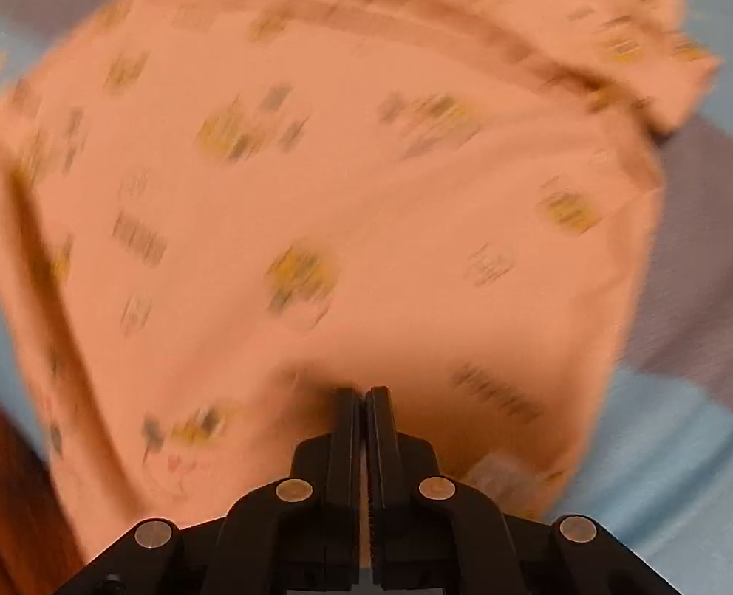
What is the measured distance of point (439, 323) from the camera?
138mm

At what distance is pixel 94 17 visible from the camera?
203mm

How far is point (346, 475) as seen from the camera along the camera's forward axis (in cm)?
8.4

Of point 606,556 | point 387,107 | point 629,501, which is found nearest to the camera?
point 606,556

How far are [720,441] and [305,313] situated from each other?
149 mm

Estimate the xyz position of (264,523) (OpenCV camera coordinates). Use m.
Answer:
(-0.017, 0.038, 0.069)

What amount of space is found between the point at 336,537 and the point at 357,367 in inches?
2.61

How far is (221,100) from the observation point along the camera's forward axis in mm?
174

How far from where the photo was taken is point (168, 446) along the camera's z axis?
0.13 metres

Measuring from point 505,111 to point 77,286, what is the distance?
180 millimetres

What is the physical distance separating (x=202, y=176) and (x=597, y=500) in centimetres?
17.6

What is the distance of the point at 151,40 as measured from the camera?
0.634 ft

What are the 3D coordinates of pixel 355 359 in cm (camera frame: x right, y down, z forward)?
(-0.3, 1.9, 13.5)

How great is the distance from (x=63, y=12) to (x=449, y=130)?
28.3 cm

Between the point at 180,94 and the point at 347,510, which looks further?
the point at 180,94

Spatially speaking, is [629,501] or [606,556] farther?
[629,501]

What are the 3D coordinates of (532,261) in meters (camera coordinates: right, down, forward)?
(0.055, -0.012, 0.144)

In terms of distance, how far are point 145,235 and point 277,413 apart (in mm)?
80

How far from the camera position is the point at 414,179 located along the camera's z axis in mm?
157

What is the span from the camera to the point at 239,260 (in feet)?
0.48

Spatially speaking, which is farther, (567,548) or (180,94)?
(180,94)

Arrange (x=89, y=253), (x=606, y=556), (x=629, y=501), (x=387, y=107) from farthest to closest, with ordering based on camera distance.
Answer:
(x=387, y=107)
(x=89, y=253)
(x=629, y=501)
(x=606, y=556)

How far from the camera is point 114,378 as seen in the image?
133 mm
